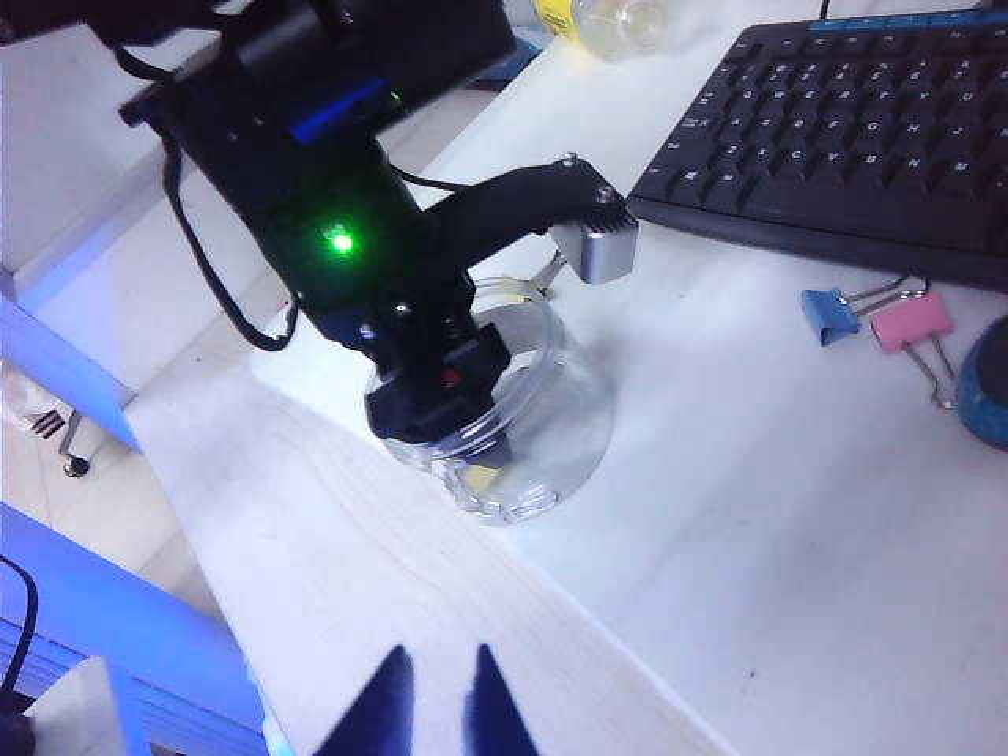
Question: Tell me the distance from the viewpoint to the mouse located at (982, 389).
[A] 40 cm [B] 24 cm [C] 68 cm [D] 114 cm
Answer: [B] 24 cm

Question: Find the depth of the pink clip located at (915, 322).
[A] 29 cm [B] 57 cm [C] 7 cm [D] 14 cm
Answer: [A] 29 cm

Question: Measure the straight-line distance from the keyboard located at (844, 140) to the mouse located at (982, 389).
[A] 8 cm [B] 16 cm
Answer: [B] 16 cm

